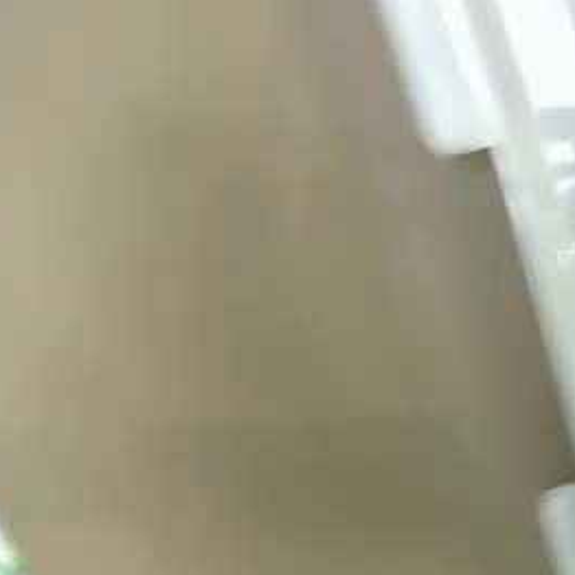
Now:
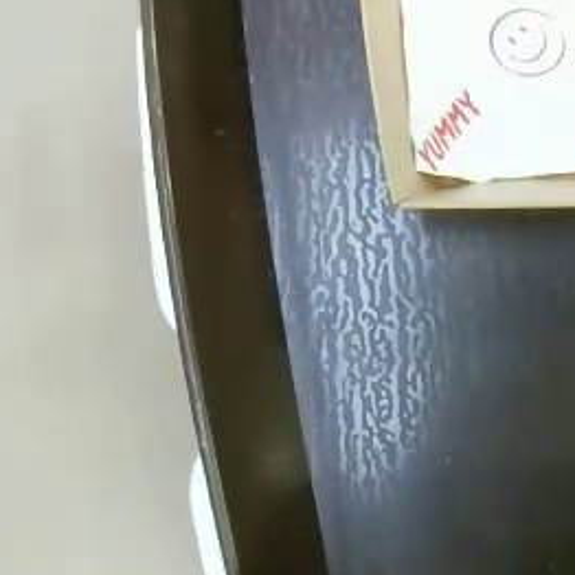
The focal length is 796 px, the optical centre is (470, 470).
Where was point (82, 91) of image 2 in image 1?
out of view
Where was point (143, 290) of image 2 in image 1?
out of view
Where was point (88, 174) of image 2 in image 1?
out of view
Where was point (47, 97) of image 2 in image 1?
out of view
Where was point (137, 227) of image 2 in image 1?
out of view
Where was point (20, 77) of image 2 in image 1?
out of view
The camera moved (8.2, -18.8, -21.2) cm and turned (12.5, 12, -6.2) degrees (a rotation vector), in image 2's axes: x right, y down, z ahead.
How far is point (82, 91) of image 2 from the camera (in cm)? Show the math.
Match in image 1: out of view, so can't triangulate
Depth by eye ≈ 36.3 cm
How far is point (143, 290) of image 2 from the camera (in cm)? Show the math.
Match in image 1: out of view, so can't triangulate
Depth by eye ≈ 38.8 cm
